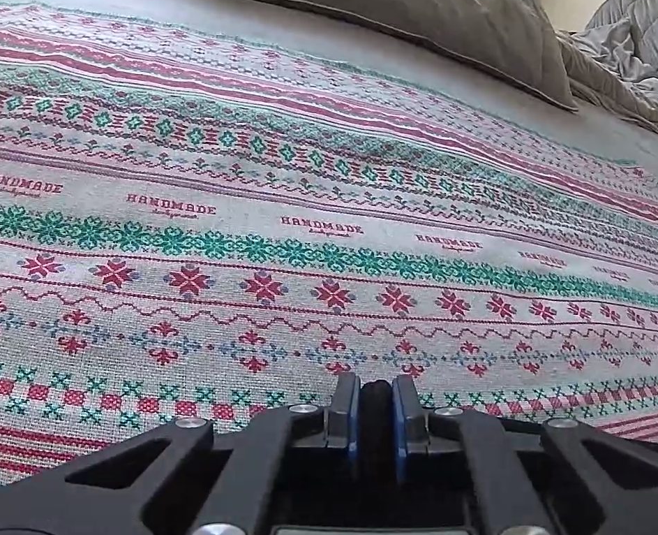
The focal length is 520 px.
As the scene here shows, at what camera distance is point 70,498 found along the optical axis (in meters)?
0.066

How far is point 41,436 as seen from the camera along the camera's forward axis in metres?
0.118

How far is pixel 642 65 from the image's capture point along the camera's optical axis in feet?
3.816

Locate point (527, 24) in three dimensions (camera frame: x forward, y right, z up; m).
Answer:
(0.694, 0.296, 0.375)

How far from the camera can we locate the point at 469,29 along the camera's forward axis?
676 mm

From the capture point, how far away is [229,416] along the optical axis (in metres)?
0.145

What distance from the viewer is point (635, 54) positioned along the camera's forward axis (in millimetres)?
1254

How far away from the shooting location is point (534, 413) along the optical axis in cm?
19.5

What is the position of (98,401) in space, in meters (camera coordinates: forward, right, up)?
(0.132, -0.065, -0.037)

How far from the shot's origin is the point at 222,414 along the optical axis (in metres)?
0.145

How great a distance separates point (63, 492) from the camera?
67 mm
